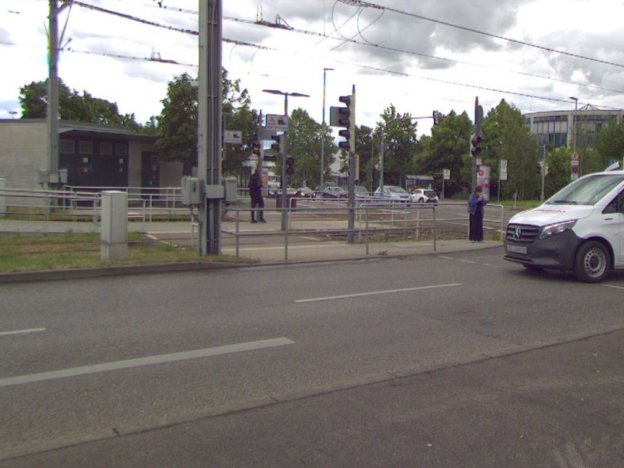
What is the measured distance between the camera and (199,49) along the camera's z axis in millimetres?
11508

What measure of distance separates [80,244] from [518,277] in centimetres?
931

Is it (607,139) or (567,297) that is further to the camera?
(607,139)

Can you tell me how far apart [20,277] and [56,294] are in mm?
1654

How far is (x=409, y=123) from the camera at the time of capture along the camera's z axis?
77655mm

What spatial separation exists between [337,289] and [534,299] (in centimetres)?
263

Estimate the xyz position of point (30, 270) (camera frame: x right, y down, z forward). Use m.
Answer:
(-4.20, 0.51, 9.41)

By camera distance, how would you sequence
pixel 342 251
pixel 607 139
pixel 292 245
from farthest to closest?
pixel 607 139 > pixel 292 245 > pixel 342 251

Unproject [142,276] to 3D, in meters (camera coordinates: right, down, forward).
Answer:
(-2.60, 0.61, 9.60)

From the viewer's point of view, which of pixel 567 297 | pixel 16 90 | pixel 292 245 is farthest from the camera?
pixel 16 90

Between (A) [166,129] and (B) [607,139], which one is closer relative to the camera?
(A) [166,129]

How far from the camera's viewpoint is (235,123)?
103 ft

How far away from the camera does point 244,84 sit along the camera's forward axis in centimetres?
3397

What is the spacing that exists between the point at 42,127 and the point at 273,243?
1825 centimetres

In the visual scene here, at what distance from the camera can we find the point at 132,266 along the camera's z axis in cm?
1018

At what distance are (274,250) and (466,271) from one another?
4156mm

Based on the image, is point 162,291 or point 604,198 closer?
point 162,291

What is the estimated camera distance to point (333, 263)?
36.1 feet

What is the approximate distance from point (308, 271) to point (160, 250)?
3467mm

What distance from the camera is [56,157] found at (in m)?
23.4

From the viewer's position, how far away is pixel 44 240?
46.0 ft

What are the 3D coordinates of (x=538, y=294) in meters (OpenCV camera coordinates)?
(3.09, 0.78, 8.26)

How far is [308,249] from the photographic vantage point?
42.5 ft
